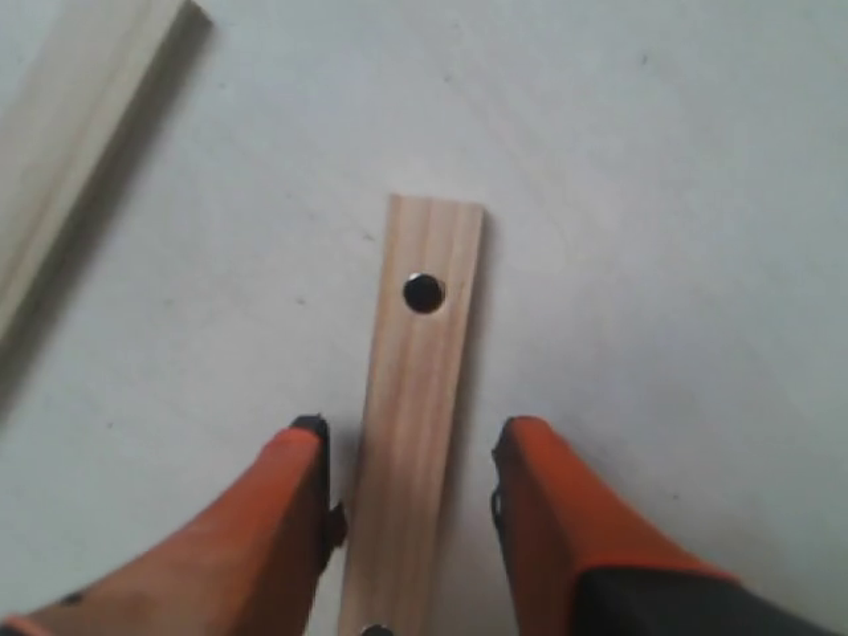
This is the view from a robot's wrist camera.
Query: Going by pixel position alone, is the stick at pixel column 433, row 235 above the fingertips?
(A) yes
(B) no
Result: (A)
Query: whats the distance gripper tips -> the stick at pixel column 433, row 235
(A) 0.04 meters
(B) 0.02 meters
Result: (A)
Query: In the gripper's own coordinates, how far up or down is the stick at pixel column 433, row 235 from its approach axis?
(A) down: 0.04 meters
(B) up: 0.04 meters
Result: (B)
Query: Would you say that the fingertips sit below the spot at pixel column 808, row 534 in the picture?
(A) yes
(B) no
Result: (B)
